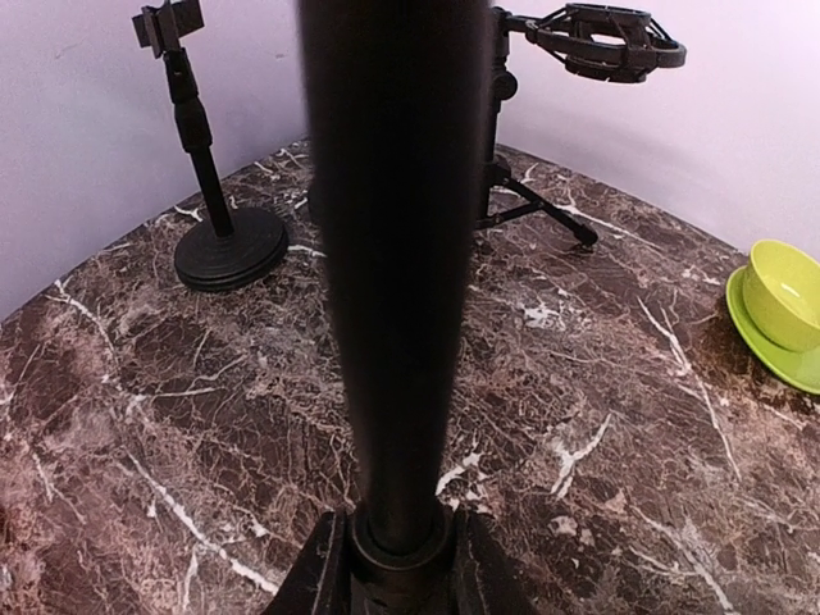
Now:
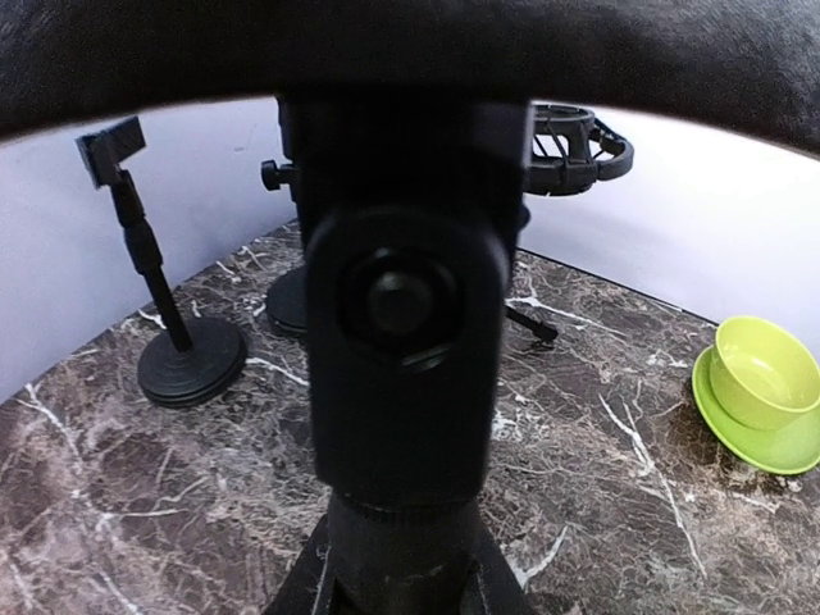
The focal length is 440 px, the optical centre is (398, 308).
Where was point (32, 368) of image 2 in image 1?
[65, 264]
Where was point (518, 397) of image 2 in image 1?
[560, 291]
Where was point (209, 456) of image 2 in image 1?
[249, 335]
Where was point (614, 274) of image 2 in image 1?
[647, 196]
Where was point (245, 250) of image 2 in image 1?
[283, 152]
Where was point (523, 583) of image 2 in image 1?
[569, 466]
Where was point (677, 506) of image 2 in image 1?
[712, 408]
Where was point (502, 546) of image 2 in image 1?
[549, 428]
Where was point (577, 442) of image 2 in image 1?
[618, 337]
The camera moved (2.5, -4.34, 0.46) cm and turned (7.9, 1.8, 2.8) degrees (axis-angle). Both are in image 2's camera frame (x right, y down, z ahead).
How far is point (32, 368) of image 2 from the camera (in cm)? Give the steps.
In image 1: (65, 264)
Lens distortion: too large to triangulate
Depth ≈ 39.0 cm
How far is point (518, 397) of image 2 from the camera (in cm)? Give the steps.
In image 1: (560, 291)
Lens distortion: too large to triangulate
Depth ≈ 33.6 cm
